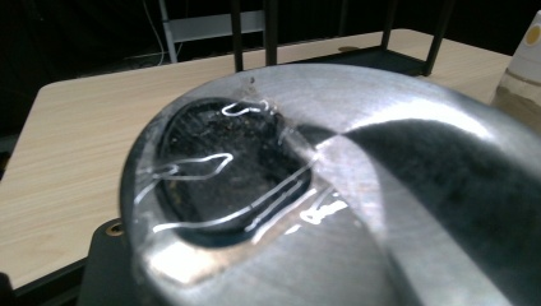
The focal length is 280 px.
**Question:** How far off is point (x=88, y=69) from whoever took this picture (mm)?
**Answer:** Around 1940mm.

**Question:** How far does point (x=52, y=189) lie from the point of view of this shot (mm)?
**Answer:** Around 243mm.

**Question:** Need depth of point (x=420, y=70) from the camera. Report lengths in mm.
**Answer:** Around 452mm.

